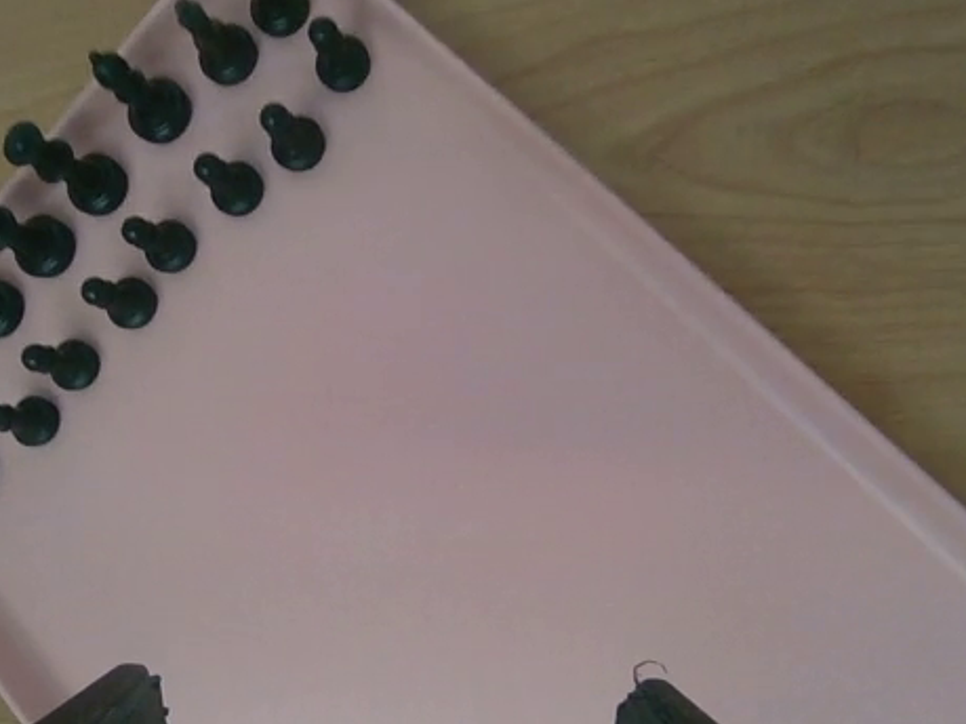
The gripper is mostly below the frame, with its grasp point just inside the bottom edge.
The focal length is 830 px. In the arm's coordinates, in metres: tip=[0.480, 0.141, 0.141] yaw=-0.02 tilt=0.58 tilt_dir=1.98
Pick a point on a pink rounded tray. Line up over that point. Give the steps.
Pink rounded tray: pixel (440, 455)
Going straight down, the gripper lands at: (526, 590)
Offset right in the image ≈ -0.023 m
Offset up in the image ≈ 0.035 m
Image right, in the arm's axes = (cos(yaw), sin(yaw)) = (cos(-0.02), sin(-0.02)) = (1.000, -0.020)
Image up, in the arm's axes = (-sin(yaw), cos(yaw)) = (0.020, 1.000)
Move = offset right × image right + offset up × image up = -0.023 × (1.000, -0.020) + 0.035 × (0.020, 1.000) = (-0.022, 0.035) m
Goal = tip + move = (0.480, 0.141) + (-0.022, 0.035) = (0.458, 0.176) m
Length of the move = √((-0.022)² + 0.035²) = 0.041 m
Already lined up (within 0.02 m)? 0.041 ≥ 0.02, so no
